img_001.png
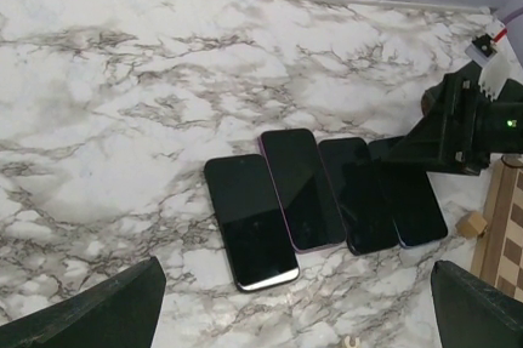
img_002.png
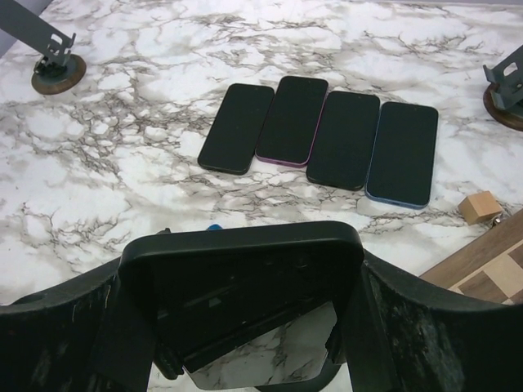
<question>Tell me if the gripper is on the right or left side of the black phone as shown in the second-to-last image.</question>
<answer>Left</answer>
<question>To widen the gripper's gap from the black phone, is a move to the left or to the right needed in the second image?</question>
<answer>Left</answer>
